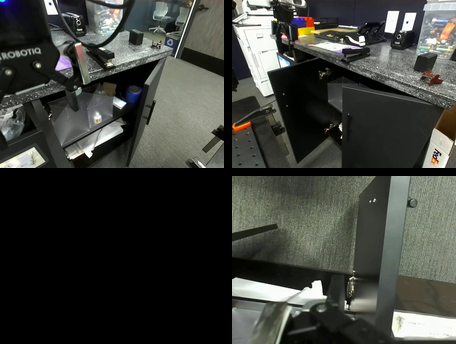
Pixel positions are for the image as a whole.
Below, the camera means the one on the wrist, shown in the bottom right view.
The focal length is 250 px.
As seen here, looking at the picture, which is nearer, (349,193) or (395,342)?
(395,342)

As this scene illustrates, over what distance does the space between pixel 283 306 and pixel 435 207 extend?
105.7 cm

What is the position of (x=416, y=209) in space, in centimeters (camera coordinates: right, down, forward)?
(31.9, -22.4, 105.0)

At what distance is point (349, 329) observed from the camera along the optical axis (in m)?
0.093

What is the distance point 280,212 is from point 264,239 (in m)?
0.137

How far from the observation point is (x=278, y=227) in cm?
107.1

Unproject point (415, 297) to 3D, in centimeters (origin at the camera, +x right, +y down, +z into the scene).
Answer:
(22.4, 11.8, 75.1)

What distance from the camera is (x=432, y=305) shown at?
2.287 feet

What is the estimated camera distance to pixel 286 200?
1.047 m

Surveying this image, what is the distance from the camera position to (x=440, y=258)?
1096mm

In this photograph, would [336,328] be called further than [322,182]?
No

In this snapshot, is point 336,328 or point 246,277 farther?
point 246,277

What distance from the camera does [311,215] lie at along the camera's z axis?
105.6cm

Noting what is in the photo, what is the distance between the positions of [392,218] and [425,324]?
0.390 m

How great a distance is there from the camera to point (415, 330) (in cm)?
52.8

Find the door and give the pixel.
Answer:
(395,238)

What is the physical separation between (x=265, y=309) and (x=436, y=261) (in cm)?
108.6

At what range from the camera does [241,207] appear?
105.8 centimetres
